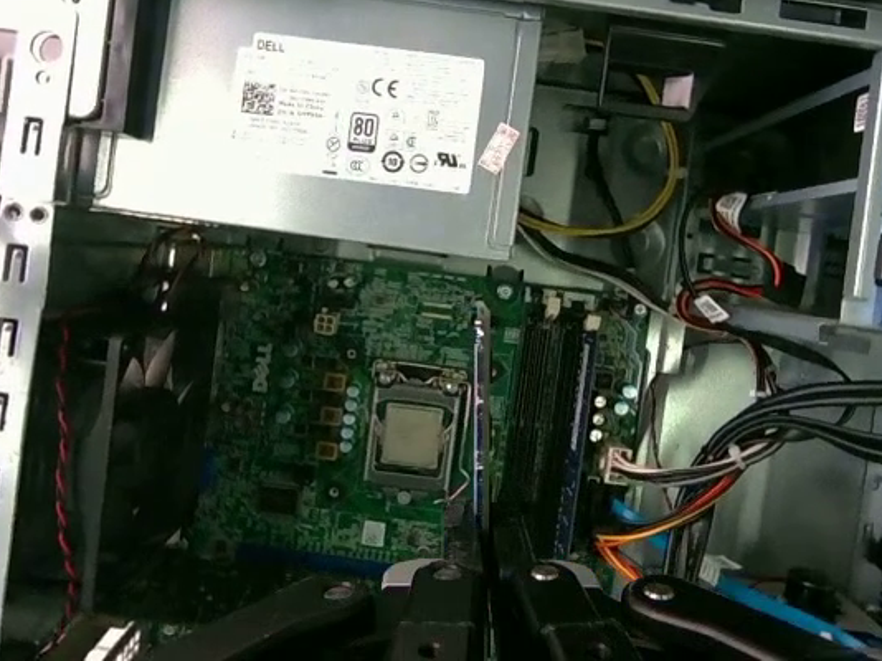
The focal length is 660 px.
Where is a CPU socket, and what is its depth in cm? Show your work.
Position in the image: (413, 438)
Edges: (406, 487), (421, 383)
Size in pixels = √((421 - 406)² + (487 - 383)²) = 105 px
Actual size ≈ 5.6 cm
Distance = focal length · actual size / size in pixels = 660 · 5.6 / 105 = 35.2 cm
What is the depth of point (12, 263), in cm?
19.2
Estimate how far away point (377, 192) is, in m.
0.206
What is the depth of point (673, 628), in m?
0.088
